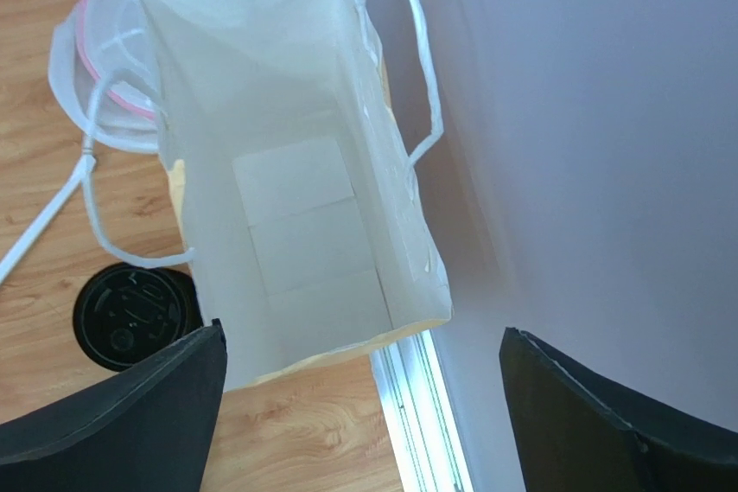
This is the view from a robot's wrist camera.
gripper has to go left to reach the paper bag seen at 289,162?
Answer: Yes.
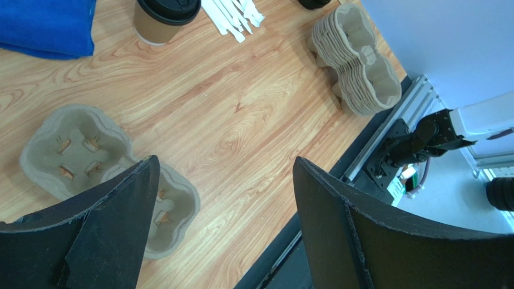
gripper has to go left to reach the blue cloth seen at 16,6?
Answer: Yes.
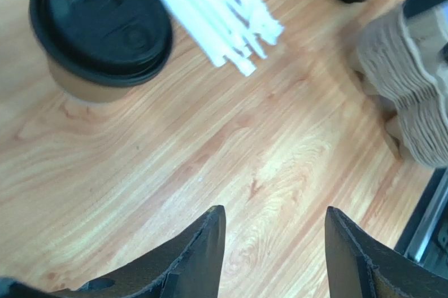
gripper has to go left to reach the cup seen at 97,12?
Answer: Yes.
